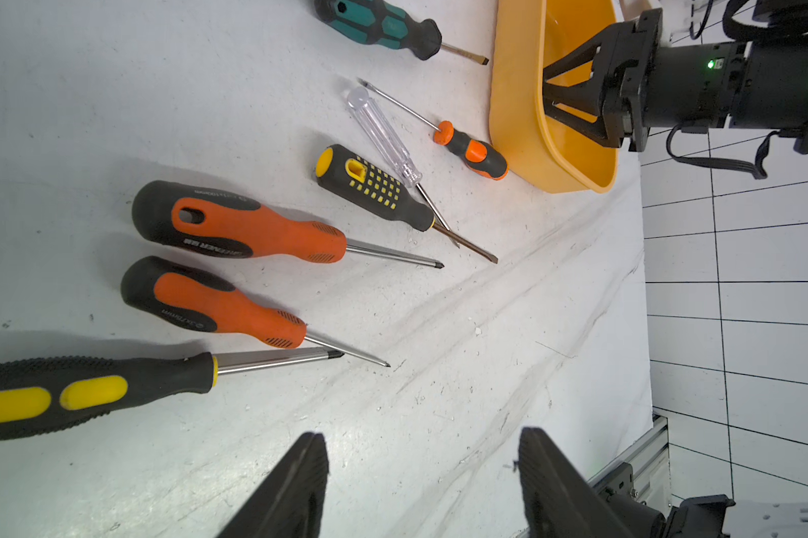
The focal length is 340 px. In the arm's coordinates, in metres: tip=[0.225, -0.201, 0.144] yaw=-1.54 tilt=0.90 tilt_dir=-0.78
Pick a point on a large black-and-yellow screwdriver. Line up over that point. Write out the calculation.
Large black-and-yellow screwdriver: at (68, 396)
Going straight down, the gripper lands at: (259, 365)
Gap right in the picture ≈ -0.074 m
Gap up in the picture ≈ 0.004 m
Picture right, in the arm's axes = (cos(yaw), sin(yaw)) = (cos(-1.54), sin(-1.54)) = (0.031, -1.000)
Picture up, in the arm's axes = (-sin(yaw), cos(yaw)) = (1.000, 0.031)
Move = gap right × picture right + gap up × picture up = -0.074 × (0.031, -1.000) + 0.004 × (1.000, 0.031) = (0.002, 0.074) m
Goal = tip + move = (0.225, -0.201) + (0.002, 0.074) = (0.227, -0.127) m
Length of the move = √(0.002² + 0.074²) = 0.074 m
Lined up already (within 0.02 m)? 0.074 ≥ 0.02, so no
